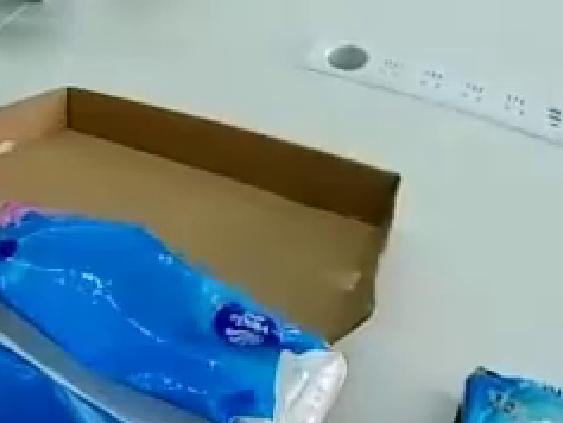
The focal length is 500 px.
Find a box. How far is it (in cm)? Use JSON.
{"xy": [286, 219], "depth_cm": 33.3}
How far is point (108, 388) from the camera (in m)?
0.13
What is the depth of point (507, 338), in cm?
28.7
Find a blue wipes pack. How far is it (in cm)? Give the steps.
Pixel: (157, 326)
Edge pixels: (112, 381), (187, 262)
Size in the image = √((187 - 112)² + (381 - 262)²) = 141 px
Physical size ≈ 4.0 cm
Depth = focal length · physical size / size in the image = 500 · 4.0 / 141 = 14.2 cm
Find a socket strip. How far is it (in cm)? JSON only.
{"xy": [507, 105], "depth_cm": 41.0}
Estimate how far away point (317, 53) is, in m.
0.49
